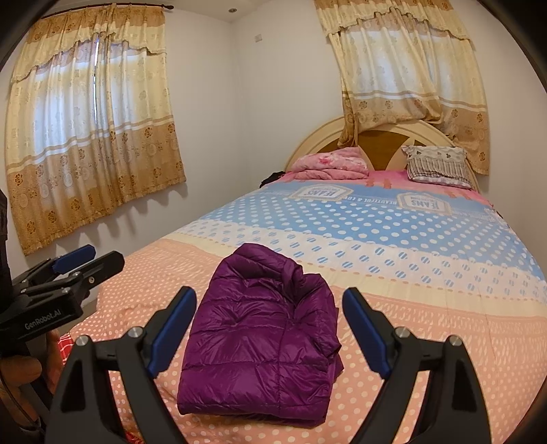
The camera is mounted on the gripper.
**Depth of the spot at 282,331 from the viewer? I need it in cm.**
26.2 cm.

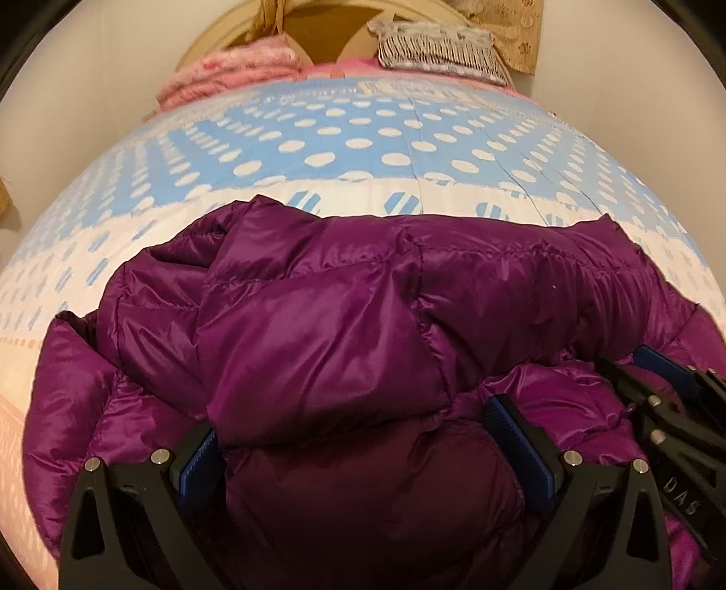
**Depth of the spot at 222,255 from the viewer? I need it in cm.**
9.0 cm.

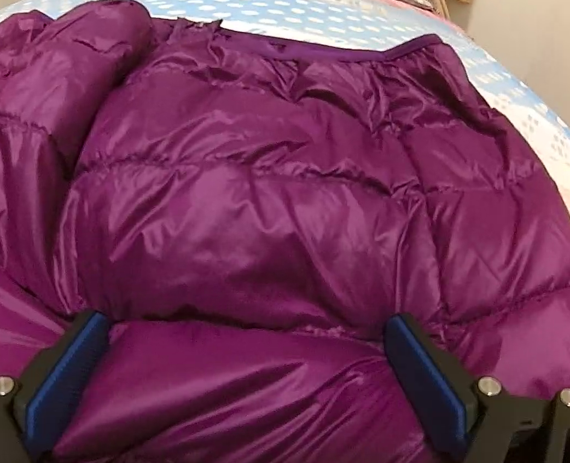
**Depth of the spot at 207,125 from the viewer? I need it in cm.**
12.1 cm.

